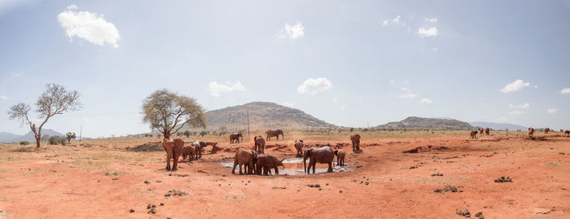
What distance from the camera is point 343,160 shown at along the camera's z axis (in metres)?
22.6

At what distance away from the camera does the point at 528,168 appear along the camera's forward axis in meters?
13.3

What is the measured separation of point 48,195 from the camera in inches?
365

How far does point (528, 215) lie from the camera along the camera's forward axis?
780cm

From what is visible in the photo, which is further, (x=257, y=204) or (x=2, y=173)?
(x=2, y=173)

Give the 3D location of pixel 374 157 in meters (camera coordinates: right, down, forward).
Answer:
(8.49, 4.57, 25.47)

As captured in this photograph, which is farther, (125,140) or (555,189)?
(125,140)

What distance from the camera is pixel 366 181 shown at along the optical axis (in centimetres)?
1434

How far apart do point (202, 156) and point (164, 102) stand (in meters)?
22.7

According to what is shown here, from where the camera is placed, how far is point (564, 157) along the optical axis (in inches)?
593

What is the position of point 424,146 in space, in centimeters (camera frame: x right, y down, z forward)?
(1516, 407, 2905)

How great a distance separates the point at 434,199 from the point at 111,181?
1384cm

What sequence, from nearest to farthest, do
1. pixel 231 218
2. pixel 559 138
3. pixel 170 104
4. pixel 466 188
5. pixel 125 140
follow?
1. pixel 231 218
2. pixel 466 188
3. pixel 559 138
4. pixel 170 104
5. pixel 125 140

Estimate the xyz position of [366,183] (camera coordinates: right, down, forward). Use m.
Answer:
(4.06, 3.68, 13.28)

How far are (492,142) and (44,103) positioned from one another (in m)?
53.6

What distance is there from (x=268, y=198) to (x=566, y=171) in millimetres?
13566

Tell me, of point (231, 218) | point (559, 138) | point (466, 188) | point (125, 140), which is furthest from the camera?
point (125, 140)

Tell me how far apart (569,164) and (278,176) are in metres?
15.0

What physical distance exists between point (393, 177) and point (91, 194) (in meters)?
14.4

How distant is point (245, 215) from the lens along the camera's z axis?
8.77 metres

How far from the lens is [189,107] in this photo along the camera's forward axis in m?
47.7

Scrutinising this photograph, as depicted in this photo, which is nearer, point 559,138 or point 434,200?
point 434,200

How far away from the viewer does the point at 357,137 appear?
30672 millimetres
